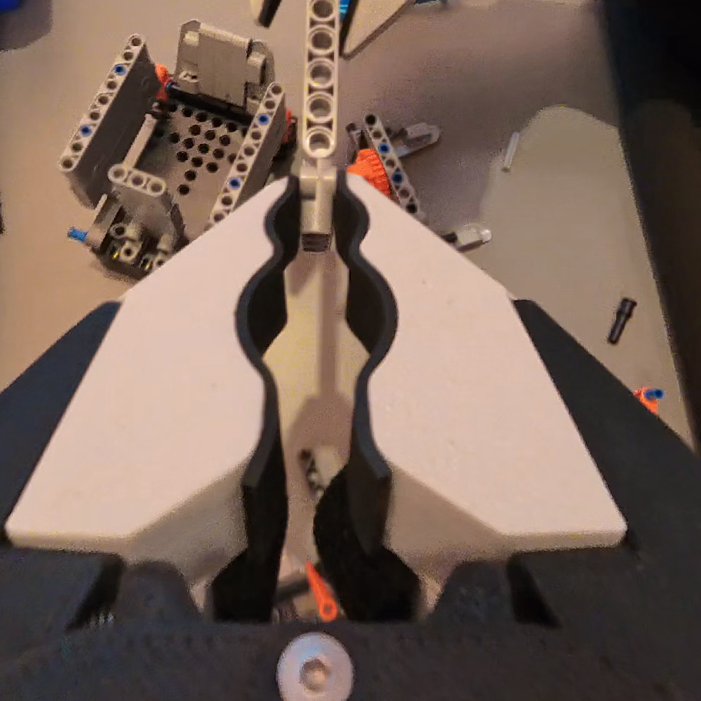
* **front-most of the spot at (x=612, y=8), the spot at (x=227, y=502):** spot at (x=227, y=502)
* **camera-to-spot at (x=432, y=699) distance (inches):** 2.1
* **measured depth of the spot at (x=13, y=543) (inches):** 2.6
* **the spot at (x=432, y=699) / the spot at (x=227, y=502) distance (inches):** 1.1
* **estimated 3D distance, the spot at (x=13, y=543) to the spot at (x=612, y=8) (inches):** 15.8
